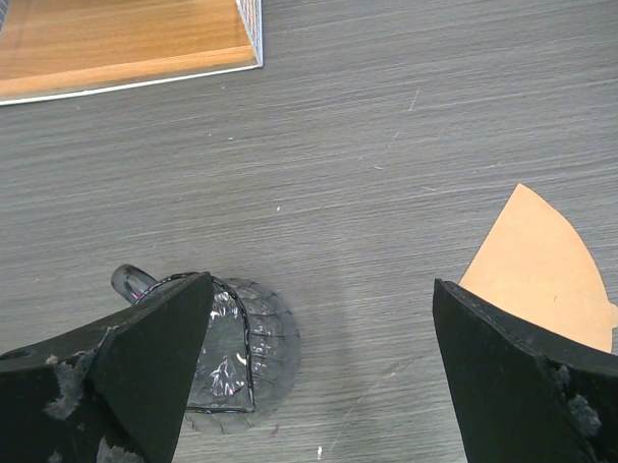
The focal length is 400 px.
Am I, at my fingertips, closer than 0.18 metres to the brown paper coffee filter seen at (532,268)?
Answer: no
